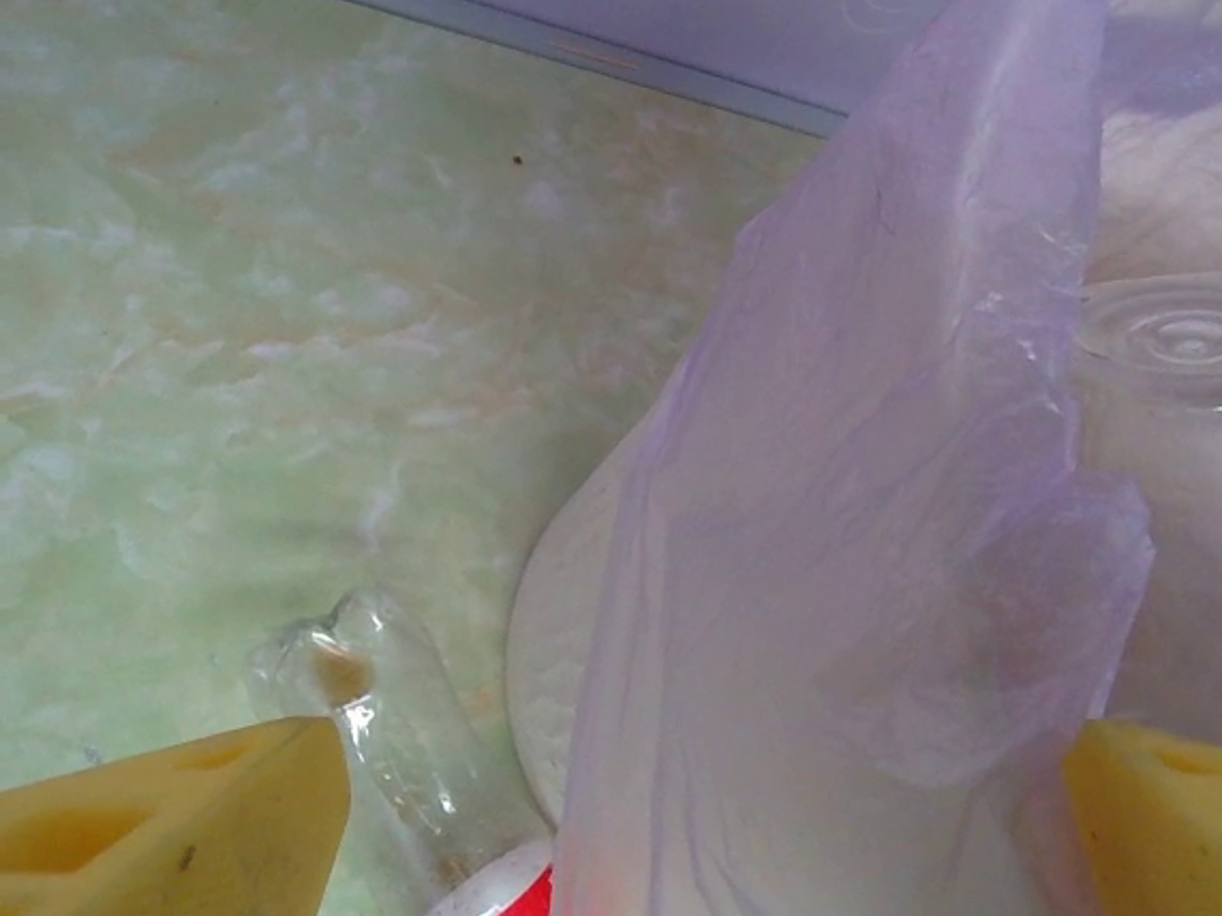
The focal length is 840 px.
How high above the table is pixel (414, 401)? 0.0 centimeters
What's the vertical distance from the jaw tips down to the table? 27.1 centimeters
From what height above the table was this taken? 36.2 centimeters
